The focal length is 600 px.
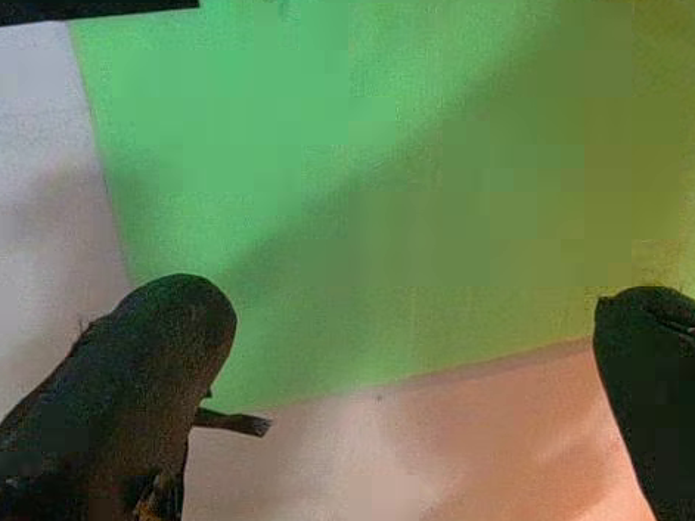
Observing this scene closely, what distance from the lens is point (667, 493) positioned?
78mm

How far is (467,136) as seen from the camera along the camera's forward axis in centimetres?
33.7

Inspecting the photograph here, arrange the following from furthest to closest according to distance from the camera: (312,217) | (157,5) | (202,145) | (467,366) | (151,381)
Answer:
(467,366), (312,217), (202,145), (157,5), (151,381)

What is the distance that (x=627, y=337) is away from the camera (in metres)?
0.089

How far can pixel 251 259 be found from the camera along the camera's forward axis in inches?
13.42

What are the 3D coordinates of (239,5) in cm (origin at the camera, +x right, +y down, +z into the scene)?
(-4.7, -11.3, 26.5)

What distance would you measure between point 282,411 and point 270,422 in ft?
0.042

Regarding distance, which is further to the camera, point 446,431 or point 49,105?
point 446,431

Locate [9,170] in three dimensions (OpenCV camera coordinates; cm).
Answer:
(-15.4, -4.1, 27.5)

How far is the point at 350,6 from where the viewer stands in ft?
0.914

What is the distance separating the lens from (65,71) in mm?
259

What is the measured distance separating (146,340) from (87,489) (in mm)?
21

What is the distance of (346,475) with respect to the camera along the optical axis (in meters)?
0.485

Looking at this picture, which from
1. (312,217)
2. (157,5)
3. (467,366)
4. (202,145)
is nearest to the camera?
(157,5)

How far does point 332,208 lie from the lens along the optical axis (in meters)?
0.338

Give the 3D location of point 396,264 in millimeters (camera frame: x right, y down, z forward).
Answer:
(31, 3, 374)

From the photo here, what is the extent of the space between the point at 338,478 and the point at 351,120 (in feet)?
0.993

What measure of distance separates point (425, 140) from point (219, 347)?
25.6 cm

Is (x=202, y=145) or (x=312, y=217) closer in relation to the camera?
(x=202, y=145)

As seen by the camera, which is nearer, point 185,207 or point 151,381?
point 151,381

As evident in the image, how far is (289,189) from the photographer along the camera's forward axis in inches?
12.74

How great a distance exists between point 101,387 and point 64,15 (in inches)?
9.03

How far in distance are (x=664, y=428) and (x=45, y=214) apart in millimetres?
288
